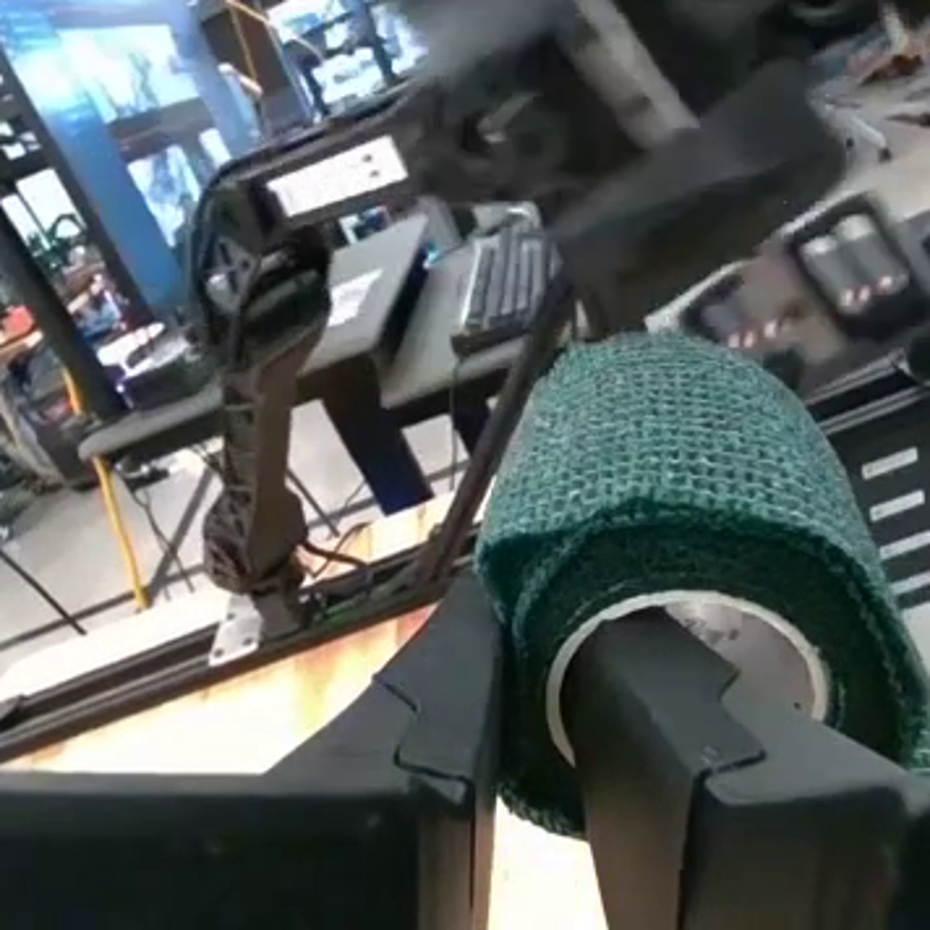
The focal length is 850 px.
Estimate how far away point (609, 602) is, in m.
0.089
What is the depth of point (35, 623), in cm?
300.8
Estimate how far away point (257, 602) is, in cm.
76.3
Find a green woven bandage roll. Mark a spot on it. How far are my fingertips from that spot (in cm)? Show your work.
Where the fingertips would meet: at (534, 618), depth: about 11.0 cm
Green woven bandage roll: at (672, 487), depth: about 8.9 cm
Forward = object depth - fingertip depth = 8.9 - 11.0 = -2.1 cm
Right of the fingertips: about 1.3 cm
Down from the fingertips: about -1.7 cm
Straight-line distance = sqrt(forward^2 + right^2 + down^2) = sqrt((-2.1)^2 + 1.3^2 + (-1.7)^2) = 3.0 cm
